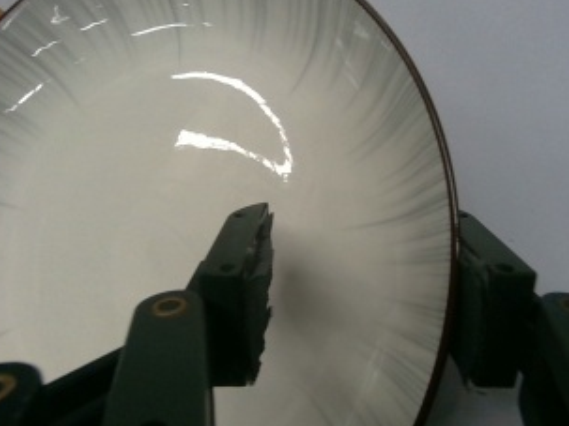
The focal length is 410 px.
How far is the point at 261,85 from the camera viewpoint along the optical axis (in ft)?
0.413

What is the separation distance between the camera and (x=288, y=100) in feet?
0.398

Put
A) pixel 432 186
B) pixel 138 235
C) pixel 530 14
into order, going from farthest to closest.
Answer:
pixel 138 235
pixel 530 14
pixel 432 186

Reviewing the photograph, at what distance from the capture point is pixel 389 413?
0.089 metres

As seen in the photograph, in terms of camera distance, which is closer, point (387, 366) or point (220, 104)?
point (387, 366)

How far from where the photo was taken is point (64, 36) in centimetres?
14.6

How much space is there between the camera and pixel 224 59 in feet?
0.433

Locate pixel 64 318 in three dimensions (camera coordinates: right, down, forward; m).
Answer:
(-0.077, 0.037, 0.148)

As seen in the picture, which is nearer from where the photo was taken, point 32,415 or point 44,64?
point 32,415

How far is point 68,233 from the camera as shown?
154 mm

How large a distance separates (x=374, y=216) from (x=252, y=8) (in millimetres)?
71

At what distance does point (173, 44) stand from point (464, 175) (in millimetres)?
103

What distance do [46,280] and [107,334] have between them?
35mm

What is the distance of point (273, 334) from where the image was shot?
0.114m

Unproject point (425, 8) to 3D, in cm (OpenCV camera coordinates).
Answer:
(4.3, -6.2, 12.1)

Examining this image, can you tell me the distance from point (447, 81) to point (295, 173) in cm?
5.1

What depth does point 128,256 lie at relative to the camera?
14.3cm

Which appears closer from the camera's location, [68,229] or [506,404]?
[506,404]

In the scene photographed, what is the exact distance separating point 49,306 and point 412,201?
13.2 centimetres

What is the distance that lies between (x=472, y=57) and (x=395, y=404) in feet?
0.312

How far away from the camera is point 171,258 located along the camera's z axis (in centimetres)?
13.6

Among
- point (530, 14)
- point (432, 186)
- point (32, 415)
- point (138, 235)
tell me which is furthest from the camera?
point (138, 235)

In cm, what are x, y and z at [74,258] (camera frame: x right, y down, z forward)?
(-7.5, 1.6, 15.2)
